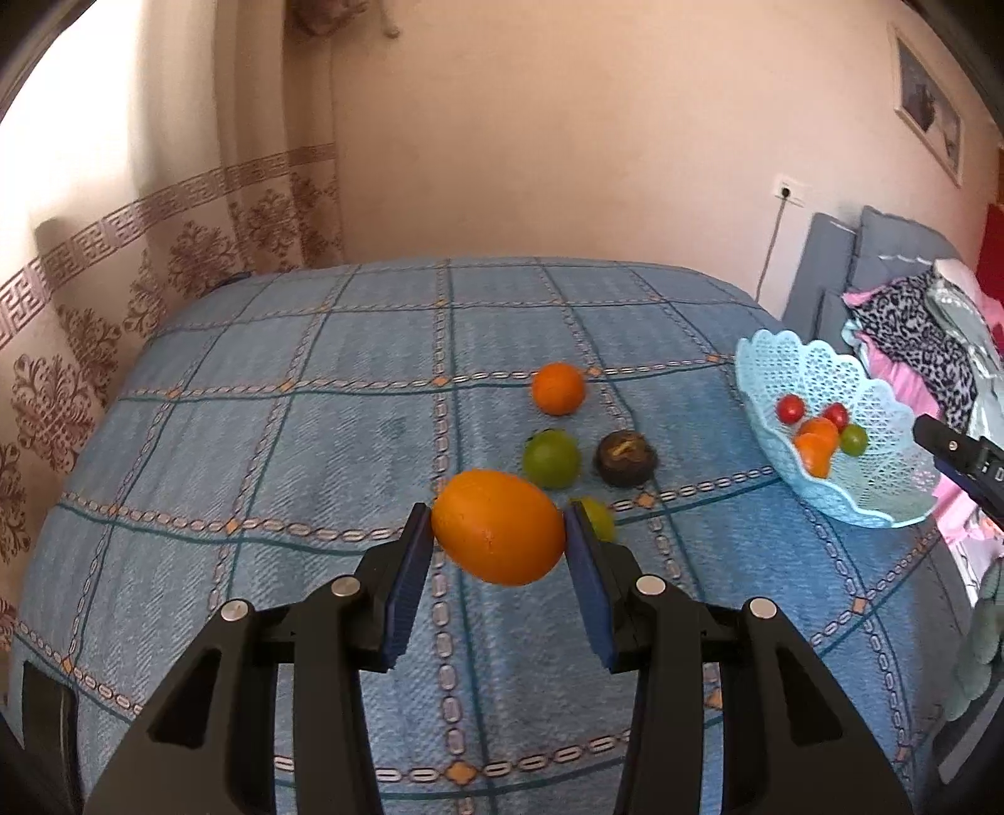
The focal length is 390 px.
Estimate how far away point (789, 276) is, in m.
1.173
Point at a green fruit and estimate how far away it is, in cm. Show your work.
Position in the image: (552, 456)
Edge pixels: (551, 429), (551, 488)
Span in the image = 488 − 429 = 59 px
Real span ≈ 3.4 cm
Distance = focal length × real span / span in the image = 390 × 3.4 / 59 = 22.5 cm
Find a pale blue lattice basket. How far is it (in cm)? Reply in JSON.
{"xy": [779, 360], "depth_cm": 28.4}
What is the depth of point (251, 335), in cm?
33.2
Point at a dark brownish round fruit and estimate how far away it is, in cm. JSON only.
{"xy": [625, 459], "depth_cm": 22.2}
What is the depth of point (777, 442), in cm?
18.8
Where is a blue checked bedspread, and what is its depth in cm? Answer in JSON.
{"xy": [280, 425], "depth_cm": 24.7}
